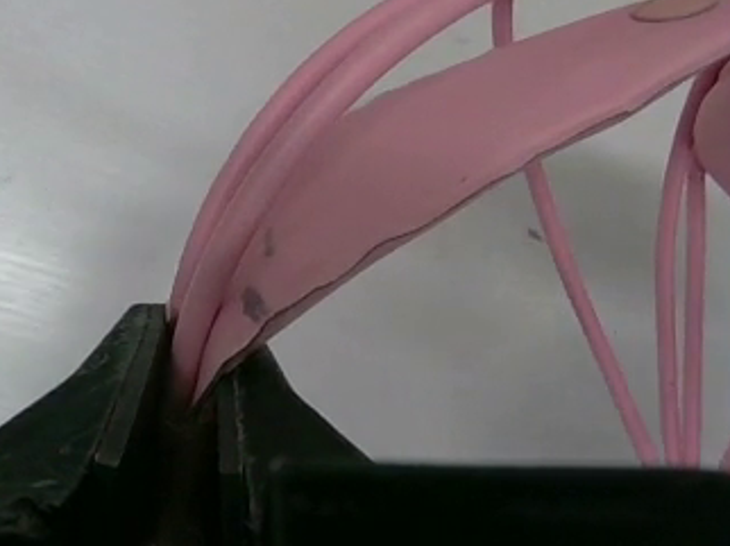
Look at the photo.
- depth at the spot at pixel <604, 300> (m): 0.392
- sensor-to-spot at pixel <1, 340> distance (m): 0.320
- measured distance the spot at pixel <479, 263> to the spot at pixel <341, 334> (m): 0.065
